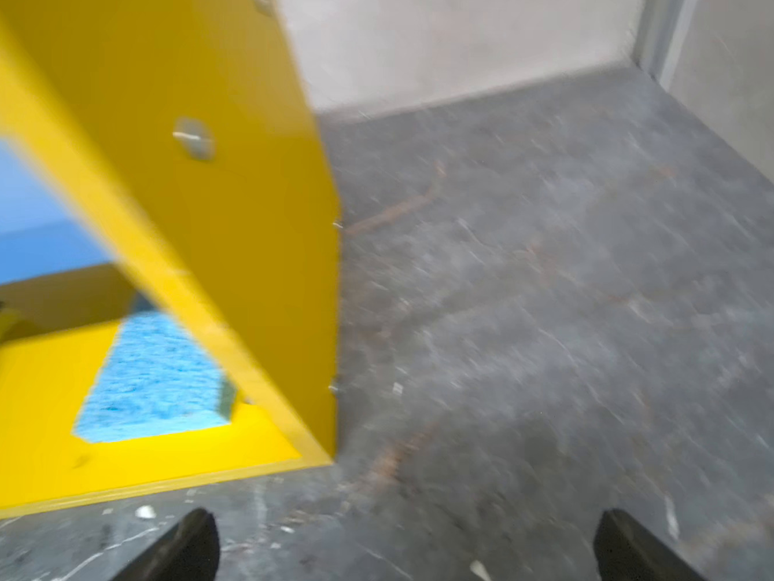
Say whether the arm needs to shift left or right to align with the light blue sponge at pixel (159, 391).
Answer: left
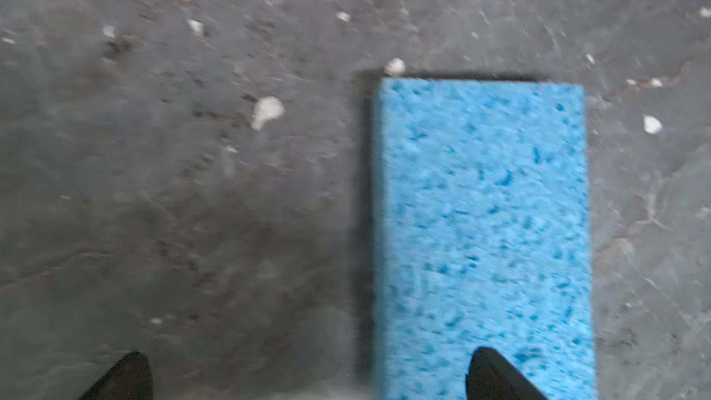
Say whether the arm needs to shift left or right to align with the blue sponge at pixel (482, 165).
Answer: right
